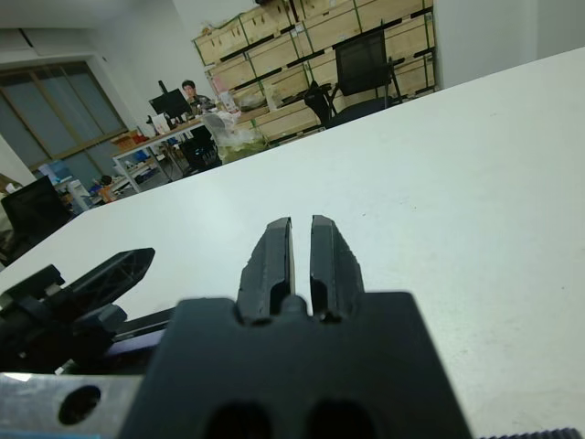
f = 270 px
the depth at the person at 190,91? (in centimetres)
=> 341.0 cm
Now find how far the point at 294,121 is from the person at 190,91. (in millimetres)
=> 1723 mm
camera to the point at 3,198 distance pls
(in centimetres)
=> 160.7 cm
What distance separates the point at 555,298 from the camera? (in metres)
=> 0.146 m
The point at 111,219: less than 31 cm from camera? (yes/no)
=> No
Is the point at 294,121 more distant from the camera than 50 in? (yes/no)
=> Yes
